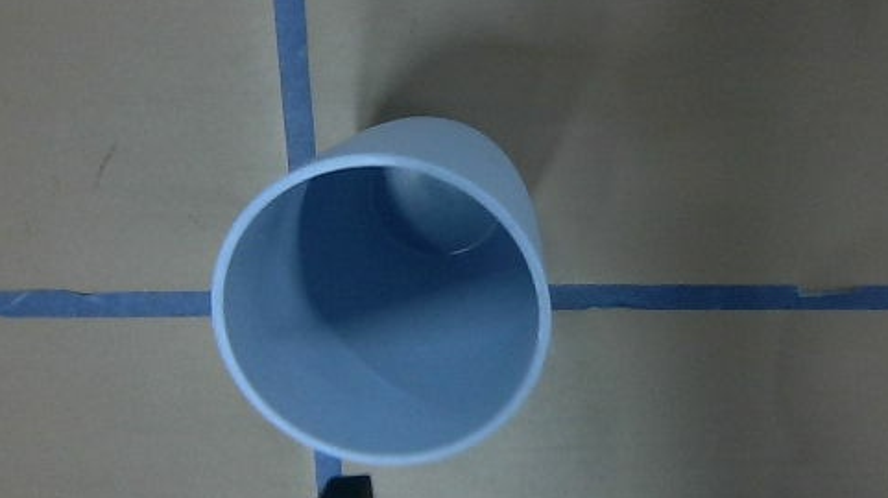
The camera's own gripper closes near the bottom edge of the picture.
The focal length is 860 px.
Estimate the straight-line distance from the gripper tips to the cup at pixel column 383, row 314. Answer in cm. Format: JSON
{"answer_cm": 13.1}
